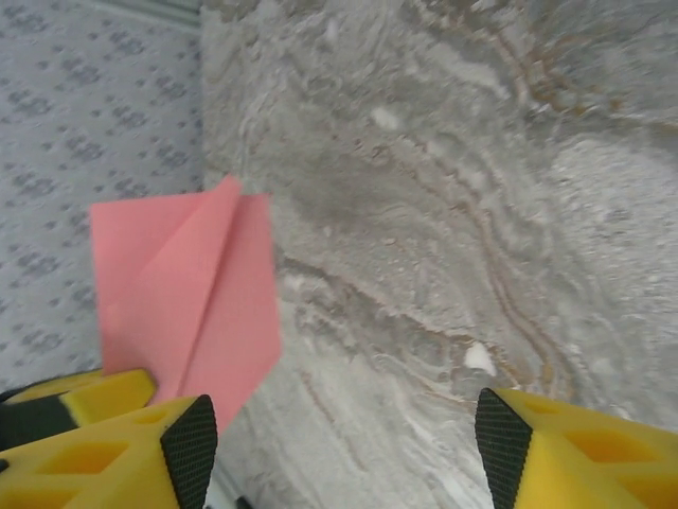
(1) Let me know the depth of the paper. I need it in inches. Not visible? Then just say 'null'.
Solution: roughly 9 inches
(2) What is the distance between the camera and point [388, 186] in inches?
Solution: roughly 12 inches
(3) Does point [385, 295] lie beyond 5 inches of the camera? Answer yes or no.
Solution: yes
